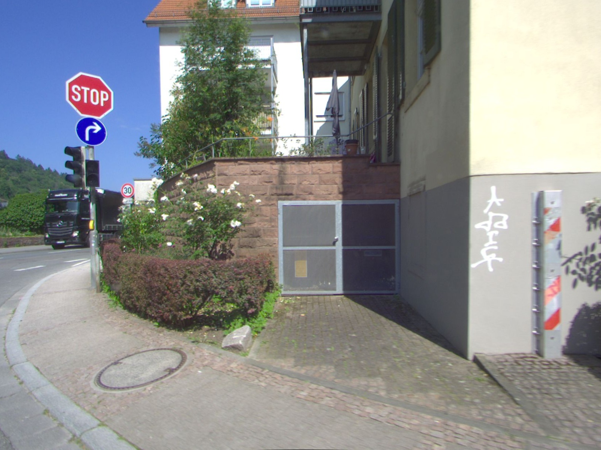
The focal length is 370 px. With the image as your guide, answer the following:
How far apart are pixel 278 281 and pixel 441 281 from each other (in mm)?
3038

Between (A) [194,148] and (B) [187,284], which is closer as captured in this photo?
(B) [187,284]

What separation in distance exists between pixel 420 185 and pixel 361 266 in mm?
1959

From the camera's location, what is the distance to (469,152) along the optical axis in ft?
11.6

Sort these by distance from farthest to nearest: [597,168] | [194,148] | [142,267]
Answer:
[194,148] → [142,267] → [597,168]

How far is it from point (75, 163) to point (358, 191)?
591 cm

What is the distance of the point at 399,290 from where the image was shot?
6.48m

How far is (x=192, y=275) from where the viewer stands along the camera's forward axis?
173 inches

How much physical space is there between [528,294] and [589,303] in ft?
1.79

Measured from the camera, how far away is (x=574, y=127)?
11.2 ft

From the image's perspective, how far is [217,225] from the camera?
531 centimetres

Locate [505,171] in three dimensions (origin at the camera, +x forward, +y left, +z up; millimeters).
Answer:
(3488, -1939, 485)

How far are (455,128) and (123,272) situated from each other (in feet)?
16.4

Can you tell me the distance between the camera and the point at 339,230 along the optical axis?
6565mm

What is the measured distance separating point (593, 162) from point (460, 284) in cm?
161

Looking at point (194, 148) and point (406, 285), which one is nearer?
point (406, 285)

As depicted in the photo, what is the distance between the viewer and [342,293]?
655cm

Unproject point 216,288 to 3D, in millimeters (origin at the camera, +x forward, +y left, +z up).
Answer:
(4340, 995, -720)

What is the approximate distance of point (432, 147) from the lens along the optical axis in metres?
4.74

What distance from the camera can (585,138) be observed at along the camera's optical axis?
3.43 m

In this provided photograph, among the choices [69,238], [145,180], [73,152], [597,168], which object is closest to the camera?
[597,168]

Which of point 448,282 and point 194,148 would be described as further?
point 194,148

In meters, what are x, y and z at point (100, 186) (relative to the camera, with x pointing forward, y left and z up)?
(7.96, 4.31, 0.80)
